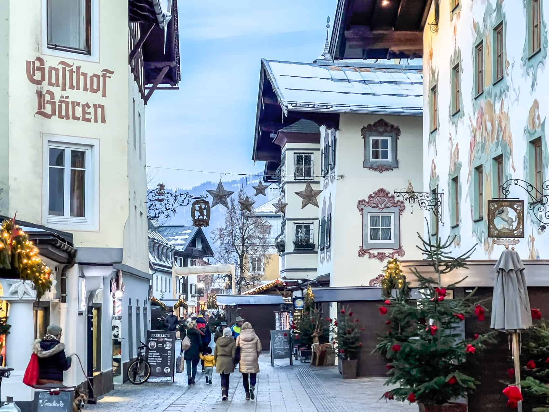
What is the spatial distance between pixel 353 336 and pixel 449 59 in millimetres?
8774

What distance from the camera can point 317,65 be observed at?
40696 mm

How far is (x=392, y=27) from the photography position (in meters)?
28.7

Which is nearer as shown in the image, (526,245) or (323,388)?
(526,245)

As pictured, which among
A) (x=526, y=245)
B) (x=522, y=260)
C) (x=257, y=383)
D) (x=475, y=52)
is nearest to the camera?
(x=522, y=260)

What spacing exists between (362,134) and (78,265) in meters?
16.8

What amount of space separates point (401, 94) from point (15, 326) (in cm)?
2263

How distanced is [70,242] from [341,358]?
1074 cm

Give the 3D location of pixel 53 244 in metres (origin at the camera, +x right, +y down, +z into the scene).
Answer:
(-3.94, 0.68, 17.28)

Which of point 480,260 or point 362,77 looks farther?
point 362,77

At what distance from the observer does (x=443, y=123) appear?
25.3 m

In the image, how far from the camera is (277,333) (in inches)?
1398

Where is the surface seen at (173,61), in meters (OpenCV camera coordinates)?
(-3.54, -5.07, 33.98)

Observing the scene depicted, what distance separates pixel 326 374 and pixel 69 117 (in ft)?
43.8

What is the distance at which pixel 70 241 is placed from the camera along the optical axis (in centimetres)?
2112

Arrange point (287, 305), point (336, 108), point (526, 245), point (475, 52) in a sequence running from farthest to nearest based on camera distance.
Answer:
1. point (287, 305)
2. point (336, 108)
3. point (475, 52)
4. point (526, 245)

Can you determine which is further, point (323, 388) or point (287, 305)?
point (287, 305)

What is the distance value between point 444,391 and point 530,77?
679cm

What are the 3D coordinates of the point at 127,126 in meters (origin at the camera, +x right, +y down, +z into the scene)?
(-3.42, -1.86, 22.56)

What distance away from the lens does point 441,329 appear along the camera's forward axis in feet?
46.1

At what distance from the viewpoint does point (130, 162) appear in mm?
26420

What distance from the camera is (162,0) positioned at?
2814 cm

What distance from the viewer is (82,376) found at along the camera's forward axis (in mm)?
21840
